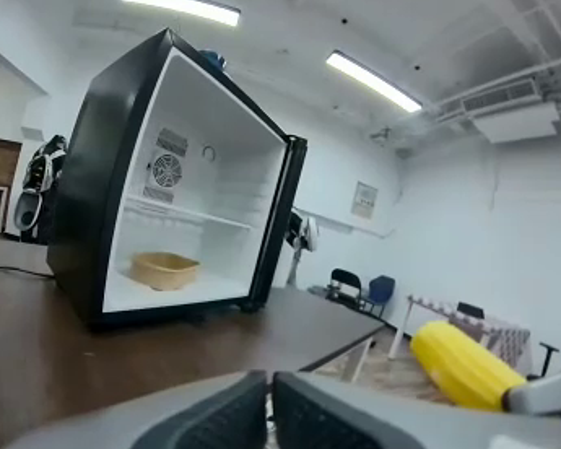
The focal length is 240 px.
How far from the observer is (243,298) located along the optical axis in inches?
24.76

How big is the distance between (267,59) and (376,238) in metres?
3.60

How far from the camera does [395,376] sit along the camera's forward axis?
222.7cm

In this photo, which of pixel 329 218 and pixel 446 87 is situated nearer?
pixel 446 87

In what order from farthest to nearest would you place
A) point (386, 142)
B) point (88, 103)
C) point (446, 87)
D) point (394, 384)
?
point (386, 142) → point (446, 87) → point (394, 384) → point (88, 103)

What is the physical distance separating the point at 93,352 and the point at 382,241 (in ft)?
16.46

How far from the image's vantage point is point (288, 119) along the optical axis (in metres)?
3.94

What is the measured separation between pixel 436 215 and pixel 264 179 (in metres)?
4.20

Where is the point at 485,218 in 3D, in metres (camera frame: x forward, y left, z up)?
(3.104, -3.040, 0.149)

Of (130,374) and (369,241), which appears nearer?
(130,374)

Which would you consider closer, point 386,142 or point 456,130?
point 456,130

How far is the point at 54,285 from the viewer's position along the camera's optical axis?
1.337 feet

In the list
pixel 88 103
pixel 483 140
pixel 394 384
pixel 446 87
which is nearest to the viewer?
pixel 88 103

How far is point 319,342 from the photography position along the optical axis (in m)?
0.56

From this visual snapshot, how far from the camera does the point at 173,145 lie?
23.71 inches

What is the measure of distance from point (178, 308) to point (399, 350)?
140.82 inches

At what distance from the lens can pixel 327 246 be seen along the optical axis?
13.934ft

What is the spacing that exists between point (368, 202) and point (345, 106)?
175.5cm

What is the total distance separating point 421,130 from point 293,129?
2.17 metres

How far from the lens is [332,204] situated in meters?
4.25

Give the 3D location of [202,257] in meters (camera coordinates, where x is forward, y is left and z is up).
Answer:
(0.732, 0.242, -0.102)

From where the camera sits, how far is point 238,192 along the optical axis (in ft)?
2.32

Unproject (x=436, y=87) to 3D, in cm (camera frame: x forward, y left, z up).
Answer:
(277.5, -204.3, 183.4)
